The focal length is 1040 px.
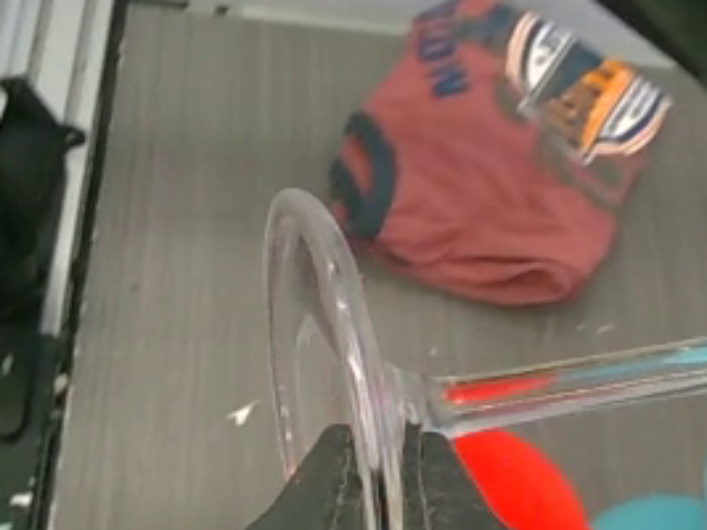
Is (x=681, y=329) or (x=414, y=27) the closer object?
(x=681, y=329)

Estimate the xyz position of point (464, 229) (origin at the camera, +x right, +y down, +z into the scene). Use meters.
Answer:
(0.071, -0.022, 0.661)

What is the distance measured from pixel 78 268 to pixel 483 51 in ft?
1.023

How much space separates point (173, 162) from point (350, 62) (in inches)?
6.28

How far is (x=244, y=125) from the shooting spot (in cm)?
72.8

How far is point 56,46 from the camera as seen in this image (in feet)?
2.430

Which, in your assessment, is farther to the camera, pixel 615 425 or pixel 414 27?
pixel 414 27

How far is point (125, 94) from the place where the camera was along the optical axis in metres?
0.729

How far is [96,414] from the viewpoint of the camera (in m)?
0.599

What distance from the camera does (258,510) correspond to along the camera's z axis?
0.581 m

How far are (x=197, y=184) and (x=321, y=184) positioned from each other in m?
0.083

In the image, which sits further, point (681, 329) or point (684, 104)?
point (684, 104)

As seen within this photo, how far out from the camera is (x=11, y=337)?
0.605 meters

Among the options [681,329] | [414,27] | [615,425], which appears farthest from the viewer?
[414,27]

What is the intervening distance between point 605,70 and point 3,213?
0.451 m

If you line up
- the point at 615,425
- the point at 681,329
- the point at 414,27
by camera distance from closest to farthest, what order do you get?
the point at 615,425 < the point at 681,329 < the point at 414,27

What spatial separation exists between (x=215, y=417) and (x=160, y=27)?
0.309 m

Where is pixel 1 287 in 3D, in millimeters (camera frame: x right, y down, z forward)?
(-189, 13, 569)

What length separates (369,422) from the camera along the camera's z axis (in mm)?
135

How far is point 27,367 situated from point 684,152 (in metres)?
0.488

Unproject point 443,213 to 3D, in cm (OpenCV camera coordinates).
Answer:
(5.8, -3.2, 66.1)

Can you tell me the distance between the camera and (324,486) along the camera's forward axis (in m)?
0.117

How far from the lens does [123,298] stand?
643 mm
